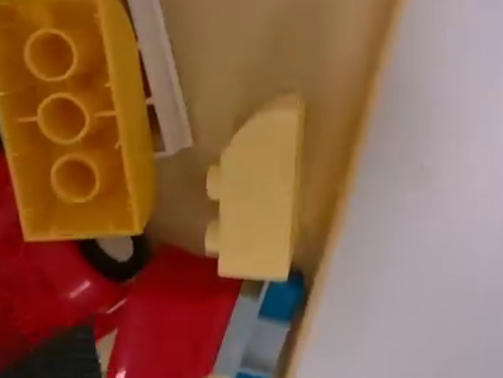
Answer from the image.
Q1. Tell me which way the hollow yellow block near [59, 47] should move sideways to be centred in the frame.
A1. right

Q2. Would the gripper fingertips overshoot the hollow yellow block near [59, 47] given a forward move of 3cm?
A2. no

